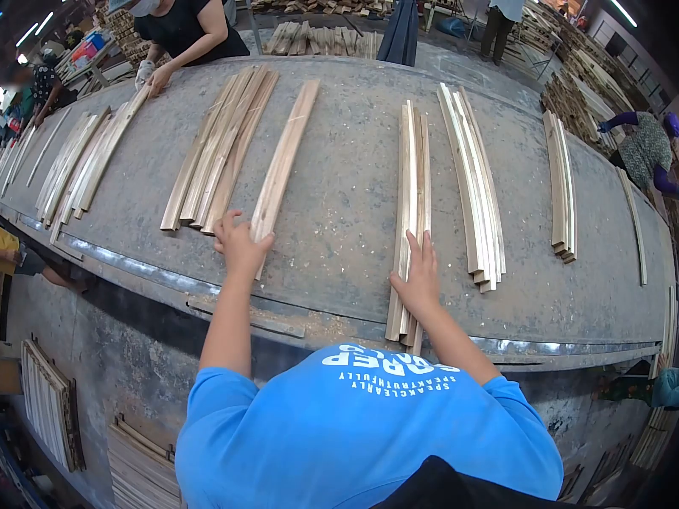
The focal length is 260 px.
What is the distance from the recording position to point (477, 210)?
0.543m

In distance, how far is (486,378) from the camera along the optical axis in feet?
1.130

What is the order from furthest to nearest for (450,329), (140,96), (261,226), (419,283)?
1. (140,96)
2. (261,226)
3. (419,283)
4. (450,329)

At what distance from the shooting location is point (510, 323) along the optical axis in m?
0.531

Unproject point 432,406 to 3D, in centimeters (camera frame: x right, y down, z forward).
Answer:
(9.9, 15.6, 22.4)

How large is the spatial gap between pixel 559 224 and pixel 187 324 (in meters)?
1.735

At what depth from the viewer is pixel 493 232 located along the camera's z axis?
0.532 m

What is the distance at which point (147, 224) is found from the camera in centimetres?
57.7

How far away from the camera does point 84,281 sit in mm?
1230

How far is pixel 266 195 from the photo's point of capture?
21.26 inches

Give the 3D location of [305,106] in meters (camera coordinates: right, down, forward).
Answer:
(-0.086, -0.404, 0.625)

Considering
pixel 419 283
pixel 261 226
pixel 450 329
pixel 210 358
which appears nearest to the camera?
pixel 210 358

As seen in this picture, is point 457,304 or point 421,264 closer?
point 421,264

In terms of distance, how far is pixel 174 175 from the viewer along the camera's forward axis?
2.033ft

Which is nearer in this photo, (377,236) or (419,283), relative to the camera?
(419,283)

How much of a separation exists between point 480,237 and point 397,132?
0.355 metres

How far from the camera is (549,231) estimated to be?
59.7 centimetres

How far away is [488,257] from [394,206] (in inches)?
9.81

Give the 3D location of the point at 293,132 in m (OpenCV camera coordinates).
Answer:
(-0.111, -0.305, 0.592)

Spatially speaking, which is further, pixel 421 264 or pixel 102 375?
pixel 102 375

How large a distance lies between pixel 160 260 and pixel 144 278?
69mm

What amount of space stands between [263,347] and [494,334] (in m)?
1.135

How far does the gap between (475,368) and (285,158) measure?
57.9 centimetres
